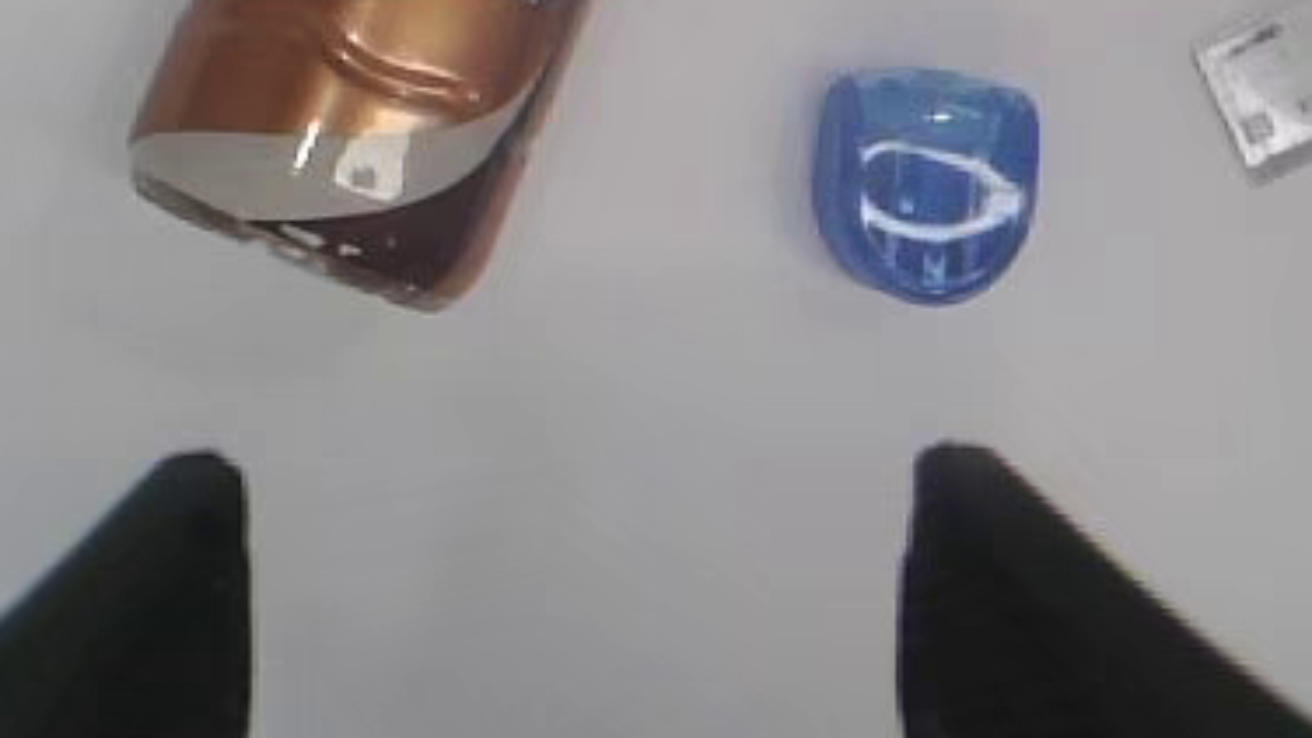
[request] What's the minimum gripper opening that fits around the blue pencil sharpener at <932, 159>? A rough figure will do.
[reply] 4 cm
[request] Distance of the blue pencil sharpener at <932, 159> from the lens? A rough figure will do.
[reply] 29 cm
